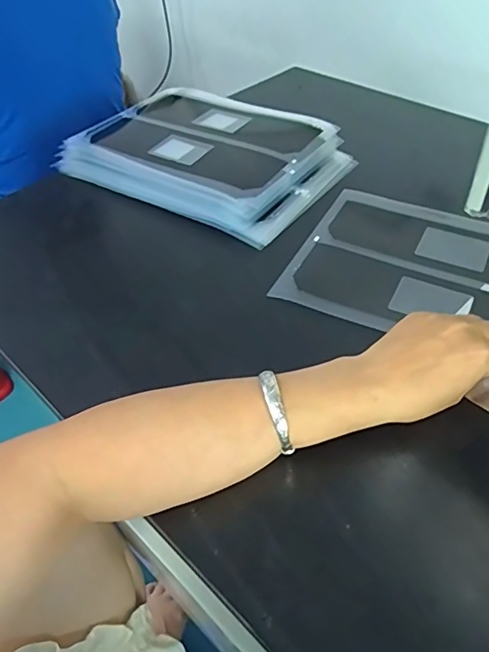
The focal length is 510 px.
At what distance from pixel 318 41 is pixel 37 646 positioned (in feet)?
5.211

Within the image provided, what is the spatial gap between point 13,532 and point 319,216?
435 millimetres

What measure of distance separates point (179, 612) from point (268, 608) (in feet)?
1.657

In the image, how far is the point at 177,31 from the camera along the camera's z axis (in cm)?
147.9

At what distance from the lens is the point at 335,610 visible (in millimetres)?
296

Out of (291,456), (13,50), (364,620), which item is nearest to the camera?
(364,620)

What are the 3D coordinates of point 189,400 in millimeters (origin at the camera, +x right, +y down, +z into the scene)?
(-37, 49, 334)

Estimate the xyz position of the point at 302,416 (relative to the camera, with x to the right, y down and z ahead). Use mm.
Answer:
(39, 61, 343)

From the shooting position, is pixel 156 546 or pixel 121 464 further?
pixel 156 546

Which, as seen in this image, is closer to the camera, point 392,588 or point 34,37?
point 392,588

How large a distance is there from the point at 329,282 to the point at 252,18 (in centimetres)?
130.9

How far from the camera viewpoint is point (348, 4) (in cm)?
135.5

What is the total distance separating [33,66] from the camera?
0.797 meters

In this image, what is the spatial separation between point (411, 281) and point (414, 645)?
1.018 feet

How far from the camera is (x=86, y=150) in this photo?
64.0 cm

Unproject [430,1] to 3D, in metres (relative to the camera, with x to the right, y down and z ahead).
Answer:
(0.489, -0.854, 1.332)

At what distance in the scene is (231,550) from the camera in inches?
12.77

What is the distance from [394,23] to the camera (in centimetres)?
138.7

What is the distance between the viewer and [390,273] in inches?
19.62

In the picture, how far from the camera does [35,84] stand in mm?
816

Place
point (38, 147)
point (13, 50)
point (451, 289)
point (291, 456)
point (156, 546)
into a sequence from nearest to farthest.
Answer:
point (291, 456), point (156, 546), point (451, 289), point (13, 50), point (38, 147)

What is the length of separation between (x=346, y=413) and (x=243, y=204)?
28.3cm
